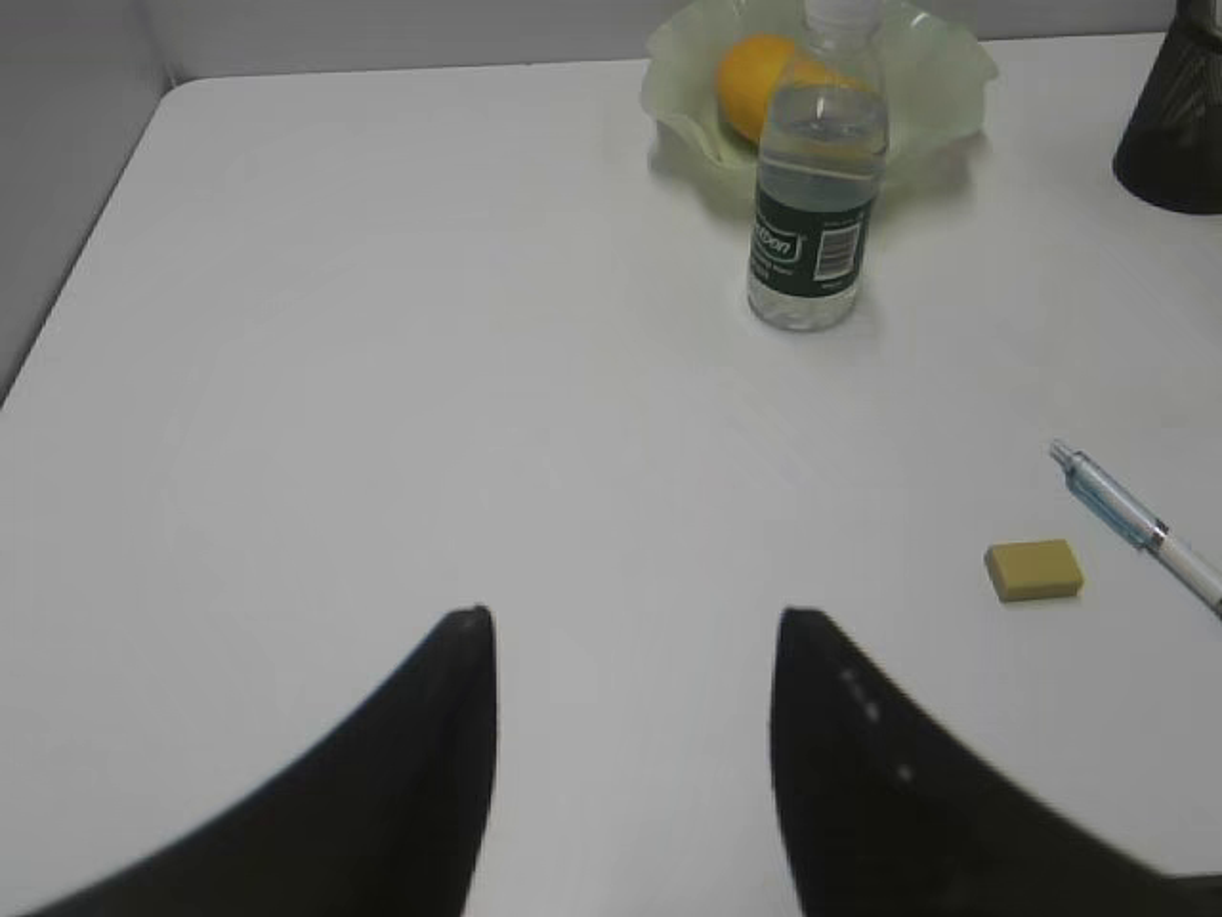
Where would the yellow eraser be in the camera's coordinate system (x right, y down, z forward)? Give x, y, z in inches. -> (6.6, 2.3, 15.2)
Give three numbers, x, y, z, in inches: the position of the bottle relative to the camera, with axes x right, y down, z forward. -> (3.8, -5.1, 16.5)
